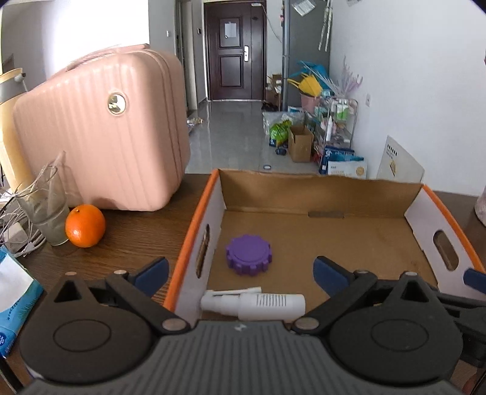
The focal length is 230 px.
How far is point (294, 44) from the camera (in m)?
2.12
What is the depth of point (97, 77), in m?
0.19
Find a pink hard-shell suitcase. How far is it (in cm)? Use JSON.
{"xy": [103, 134], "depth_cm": 23.9}
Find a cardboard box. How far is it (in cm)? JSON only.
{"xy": [319, 194], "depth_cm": 30.6}
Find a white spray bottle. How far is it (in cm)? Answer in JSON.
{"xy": [255, 304], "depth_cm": 18.5}
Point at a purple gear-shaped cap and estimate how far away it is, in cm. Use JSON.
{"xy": [248, 255], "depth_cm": 24.7}
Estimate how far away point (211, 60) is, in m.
3.75
